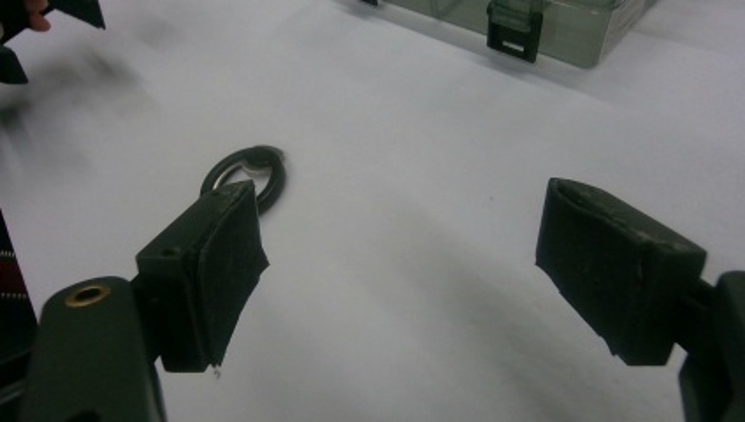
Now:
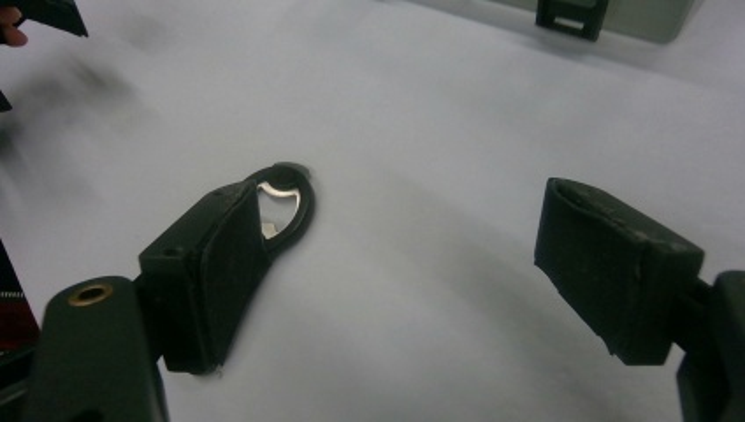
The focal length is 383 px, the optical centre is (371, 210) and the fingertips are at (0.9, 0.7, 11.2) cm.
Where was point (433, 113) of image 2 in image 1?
[396, 113]
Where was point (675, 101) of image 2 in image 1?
[591, 114]
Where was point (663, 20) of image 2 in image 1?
[586, 49]
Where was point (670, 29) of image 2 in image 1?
[592, 57]
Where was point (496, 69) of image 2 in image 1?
[452, 80]
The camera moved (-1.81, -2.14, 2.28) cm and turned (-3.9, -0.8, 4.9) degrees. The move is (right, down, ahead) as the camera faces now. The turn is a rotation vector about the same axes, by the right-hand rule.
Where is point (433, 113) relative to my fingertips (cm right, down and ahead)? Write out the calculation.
In image 1: (396, 113)
Lens distortion: small
Without the rotation = (396, 113) rotated by (3.9, 0.8, -4.9) degrees = (392, 83)
Disparity in x = 392 − 433 = -41 px
Pixels from centre = 392 − 371 = 21 px
Depth = (focal length × move right − pixels from centre × move ahead) / disparity = (383 × (-1.81) − 21 × 2.28) / (-41) = (-693.23 − 47.88) / (-41) = -741.11 / (-41) = 18.1 cm
Right of the camera = (x − centre x) × depth / focal length = (433 − 371) × 18.1 / 383 = 2.9 cm
Down from the camera = (y − centre y) × depth / focal length = (113 − 210) × 18.1 / 383 = -4.6 cm
Offset = (right, down, depth) − fingertips = (2.9, -4.6, 18.1) − (0.9, 0.7, 11.2) = (2.0, -5.3, 6.9) cm
Would closing now pinch that exact spot? no
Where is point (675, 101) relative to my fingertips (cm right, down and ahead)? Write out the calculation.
In image 1: (591, 114)
Lens distortion: small
Without the rotation = (591, 114) rotated by (3.9, 0.8, -4.9) degrees = (593, 65)
Disparity in x = 593 − 675 = -82 px
Pixels from centre = 593 − 371 = 222 px
Depth = (focal length × move right − pixels from centre × move ahead) / disparity = (383 × (-1.81) − 222 × 2.28) / (-82) = (-693.23 − 506.16) / (-82) = -1199.39 / (-82) = 14.6 cm
Right of the camera = (x − centre x) × depth / focal length = (675 − 371) × 14.6 / 383 = 11.6 cm
Down from the camera = (y − centre y) × depth / focal length = (101 − 210) × 14.6 / 383 = -4.2 cm
Offset = (right, down, depth) − fingertips = (11.6, -4.2, 14.6) − (0.9, 0.7, 11.2) = (10.7, -4.9, 3.4) cm
Would closing now pinch that exact spot? no
